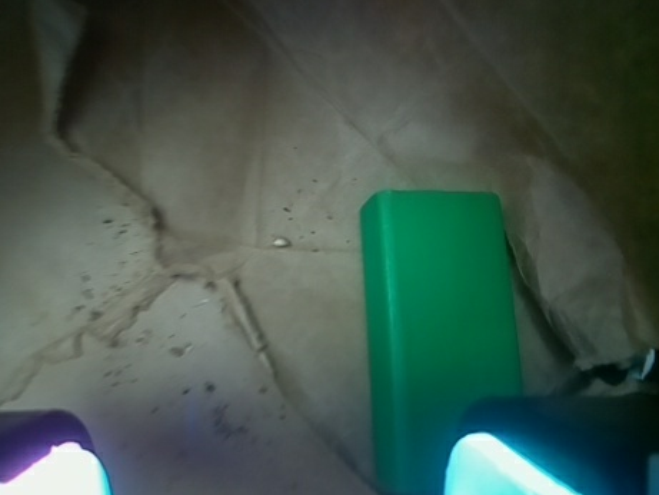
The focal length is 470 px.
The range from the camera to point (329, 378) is 11.5 cm.
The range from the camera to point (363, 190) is 12.7 cm.
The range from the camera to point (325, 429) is 11.2 cm.
